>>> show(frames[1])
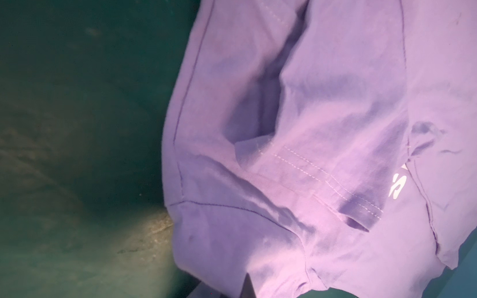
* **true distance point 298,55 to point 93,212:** 5.2 inches.
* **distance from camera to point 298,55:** 4.5 inches.
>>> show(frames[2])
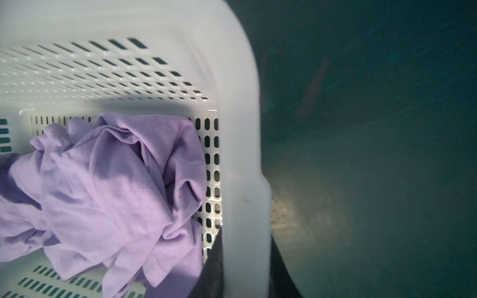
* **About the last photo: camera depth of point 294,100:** 6.0 inches.
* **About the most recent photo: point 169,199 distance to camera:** 5.4 inches.
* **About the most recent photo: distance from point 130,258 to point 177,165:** 3.3 inches.
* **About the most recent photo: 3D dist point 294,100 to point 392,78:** 3.1 inches.
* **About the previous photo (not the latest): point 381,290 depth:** 11.2 inches.
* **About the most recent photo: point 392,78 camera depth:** 5.4 inches.
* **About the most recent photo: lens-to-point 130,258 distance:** 5.4 inches.
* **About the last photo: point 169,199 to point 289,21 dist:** 6.9 inches.
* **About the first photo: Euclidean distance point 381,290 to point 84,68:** 16.5 inches.
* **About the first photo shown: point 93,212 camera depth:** 3.6 inches.
